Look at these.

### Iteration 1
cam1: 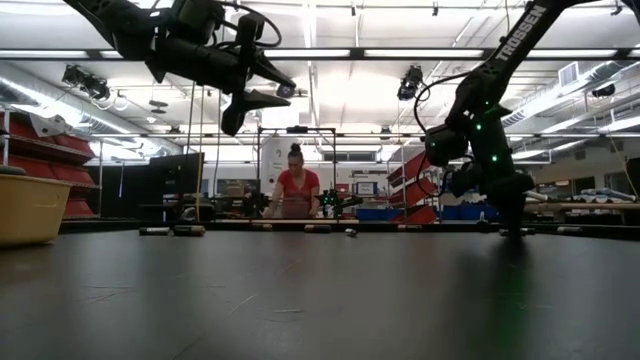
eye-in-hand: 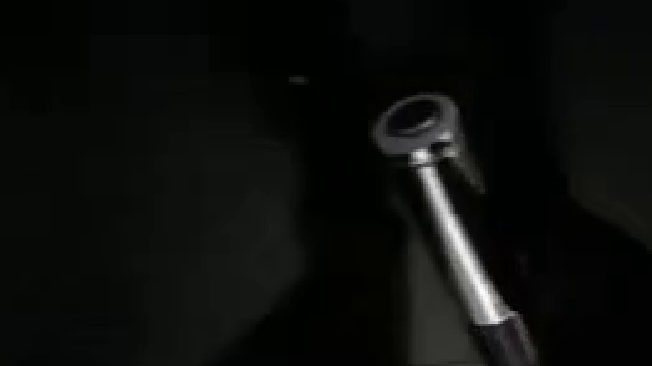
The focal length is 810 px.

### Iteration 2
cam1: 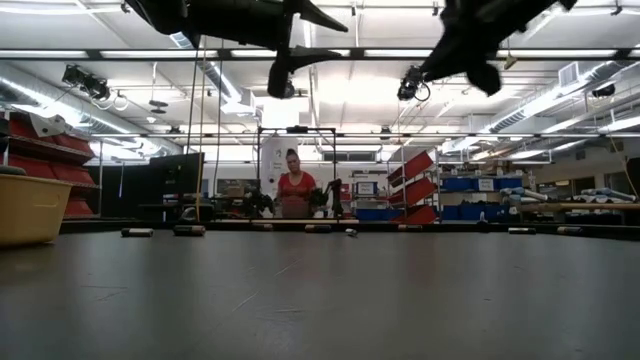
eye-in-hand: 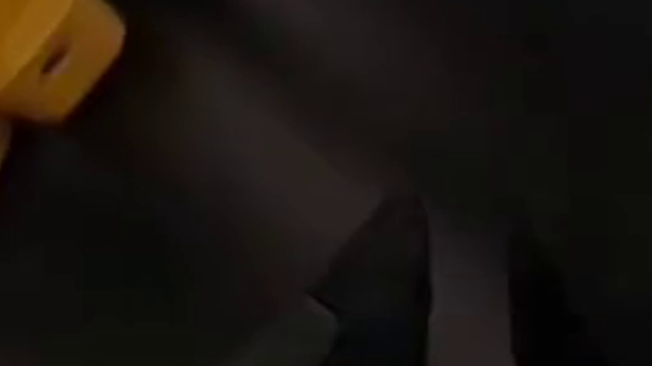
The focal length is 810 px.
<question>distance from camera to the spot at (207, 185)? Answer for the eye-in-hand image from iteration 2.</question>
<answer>From the lens, the spot at (207, 185) is about 18.4 inches away.</answer>
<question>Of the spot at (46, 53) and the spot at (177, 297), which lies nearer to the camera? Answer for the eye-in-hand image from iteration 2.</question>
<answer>Looking at the spot at (46, 53) and the spot at (177, 297), the camera sits closer to the spot at (177, 297).</answer>
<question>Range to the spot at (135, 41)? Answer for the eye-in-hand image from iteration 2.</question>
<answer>The spot at (135, 41) is at a depth of 22.0 inches.</answer>
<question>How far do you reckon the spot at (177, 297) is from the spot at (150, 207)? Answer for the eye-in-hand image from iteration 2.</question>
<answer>distance from the spot at (177, 297) to the spot at (150, 207) is roughly 2.6 inches</answer>
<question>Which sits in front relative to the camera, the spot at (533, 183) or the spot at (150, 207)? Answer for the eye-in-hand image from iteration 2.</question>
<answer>Looking at the spot at (533, 183) and the spot at (150, 207), the camera sits closer to the spot at (533, 183).</answer>
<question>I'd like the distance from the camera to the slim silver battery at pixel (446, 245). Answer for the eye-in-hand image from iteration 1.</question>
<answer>The photo places the slim silver battery at pixel (446, 245) at a depth of 3.6 inches.</answer>
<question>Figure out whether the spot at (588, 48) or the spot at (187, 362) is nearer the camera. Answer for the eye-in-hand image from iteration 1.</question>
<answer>Between the spot at (588, 48) and the spot at (187, 362), the nearer to the camera turns out to be the spot at (588, 48).</answer>
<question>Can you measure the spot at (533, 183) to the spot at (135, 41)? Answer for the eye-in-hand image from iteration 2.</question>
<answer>Taking depth into account, the spot at (533, 183) and the spot at (135, 41) are 12.4 inches apart.</answer>
